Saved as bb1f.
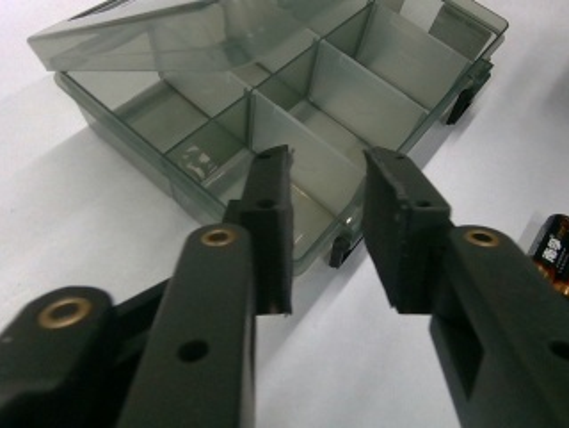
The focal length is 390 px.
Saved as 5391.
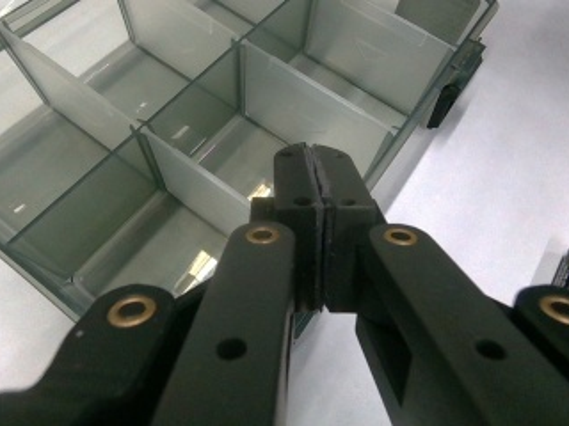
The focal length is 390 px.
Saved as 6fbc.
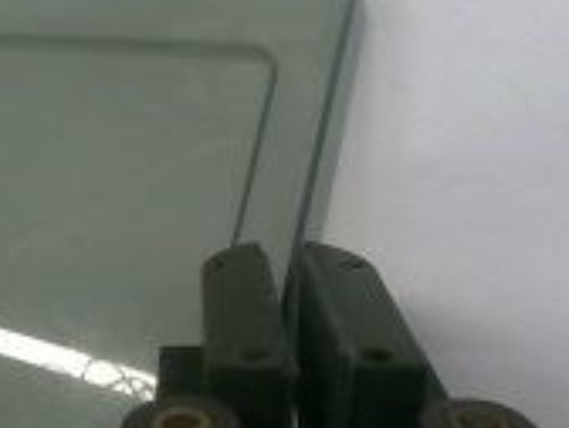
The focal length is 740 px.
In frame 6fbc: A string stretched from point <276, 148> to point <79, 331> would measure 4.4 cm.
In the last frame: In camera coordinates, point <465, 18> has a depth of 12.6 cm.
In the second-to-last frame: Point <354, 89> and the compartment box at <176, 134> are 9.0 cm apart.
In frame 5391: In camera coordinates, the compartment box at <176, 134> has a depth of 13.7 cm.
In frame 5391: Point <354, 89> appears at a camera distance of 18.3 cm.
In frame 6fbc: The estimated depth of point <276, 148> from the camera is 12.3 cm.
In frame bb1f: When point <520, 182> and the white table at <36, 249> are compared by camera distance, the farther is point <520, 182>.
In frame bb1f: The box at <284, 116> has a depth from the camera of 16.2 cm.
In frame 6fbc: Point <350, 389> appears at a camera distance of 7.4 cm.
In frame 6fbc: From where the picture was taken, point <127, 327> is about 11.0 cm away.
